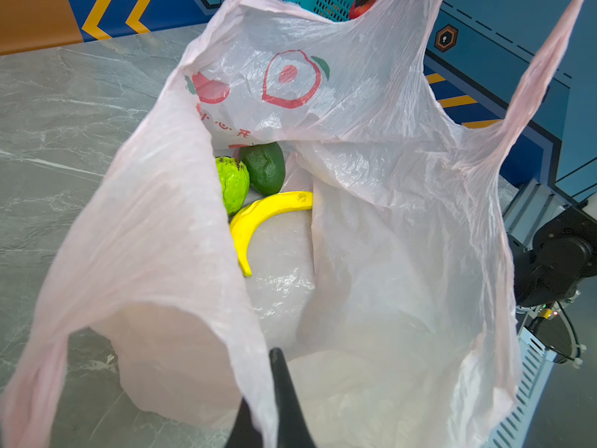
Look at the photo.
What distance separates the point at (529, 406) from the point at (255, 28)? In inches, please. 19.1
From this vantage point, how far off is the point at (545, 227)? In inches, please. 13.3
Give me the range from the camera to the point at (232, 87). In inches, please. 8.7
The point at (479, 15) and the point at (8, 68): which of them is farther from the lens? point at (479, 15)
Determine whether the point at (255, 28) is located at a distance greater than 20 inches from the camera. No.
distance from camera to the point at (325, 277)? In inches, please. 12.6
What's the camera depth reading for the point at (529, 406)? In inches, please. 13.4
